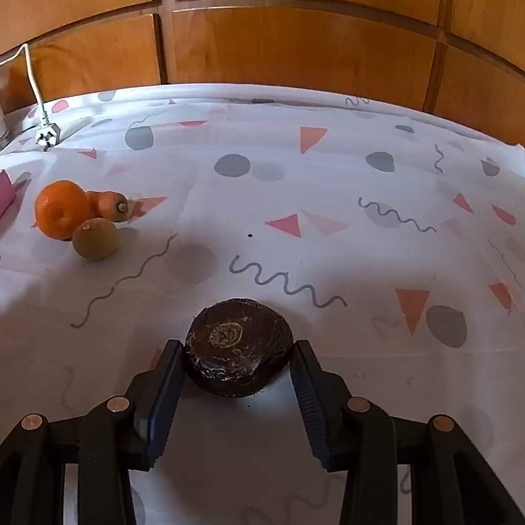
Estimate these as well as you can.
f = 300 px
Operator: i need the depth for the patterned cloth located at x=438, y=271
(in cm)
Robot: 16.4 centimetres
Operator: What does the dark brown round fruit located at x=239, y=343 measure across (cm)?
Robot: 4.1 centimetres
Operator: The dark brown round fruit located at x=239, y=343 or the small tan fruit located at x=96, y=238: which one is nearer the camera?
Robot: the dark brown round fruit
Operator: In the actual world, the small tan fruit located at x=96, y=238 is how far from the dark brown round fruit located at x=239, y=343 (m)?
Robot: 0.107 metres
